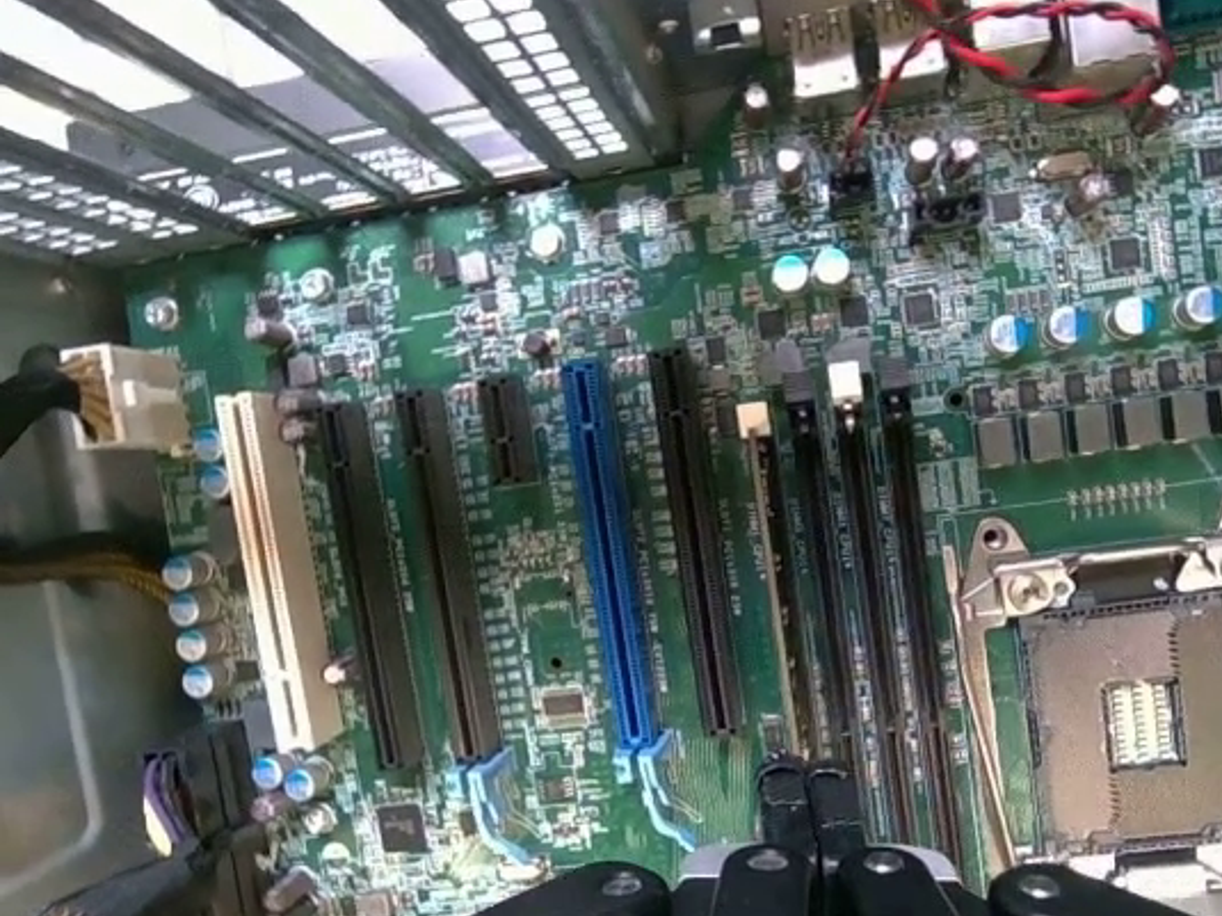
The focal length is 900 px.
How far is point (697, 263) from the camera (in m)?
0.209
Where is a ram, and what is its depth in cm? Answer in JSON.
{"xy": [777, 595], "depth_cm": 21.0}
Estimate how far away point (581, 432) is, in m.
0.204
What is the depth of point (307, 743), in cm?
21.3
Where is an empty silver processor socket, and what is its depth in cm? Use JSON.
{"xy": [1136, 716], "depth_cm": 20.6}
